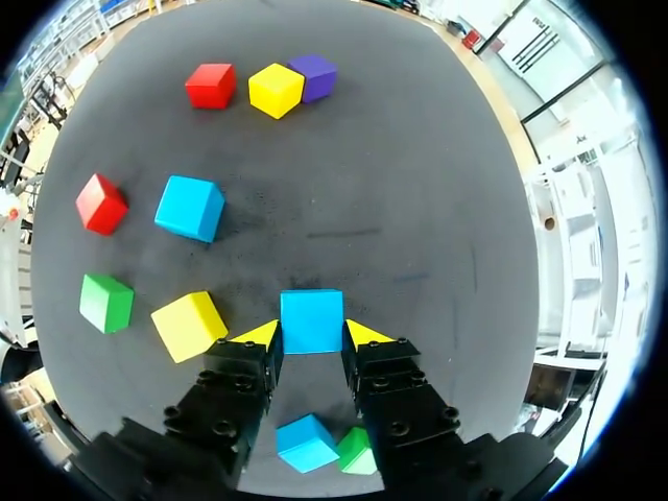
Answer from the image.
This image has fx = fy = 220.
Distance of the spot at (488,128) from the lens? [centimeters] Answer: 21.7 centimeters from the camera.
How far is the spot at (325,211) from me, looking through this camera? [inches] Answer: Roughly 5.8 inches.
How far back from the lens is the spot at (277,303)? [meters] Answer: Approximately 0.132 meters.
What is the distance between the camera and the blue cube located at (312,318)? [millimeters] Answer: It's about 99 millimeters away.
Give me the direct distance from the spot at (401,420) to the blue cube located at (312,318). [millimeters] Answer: 62 millimeters
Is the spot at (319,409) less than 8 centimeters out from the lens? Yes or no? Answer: No
